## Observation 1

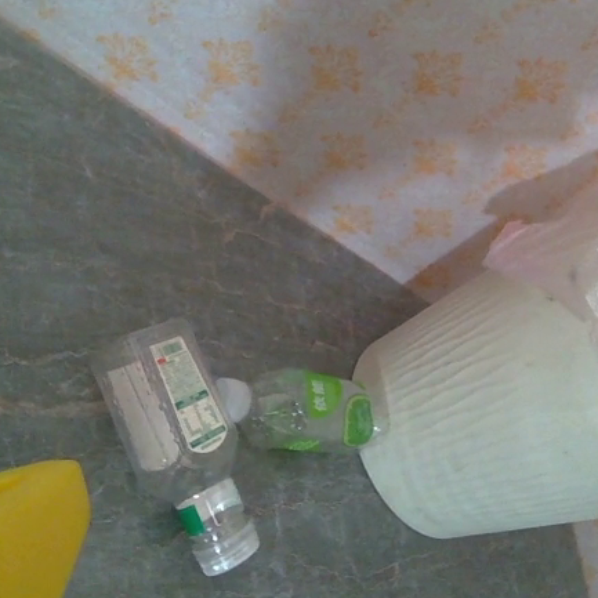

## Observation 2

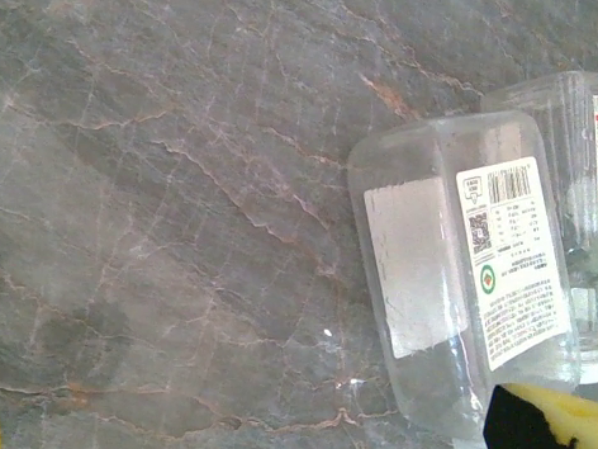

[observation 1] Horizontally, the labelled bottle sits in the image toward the left.
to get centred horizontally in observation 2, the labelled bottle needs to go left.
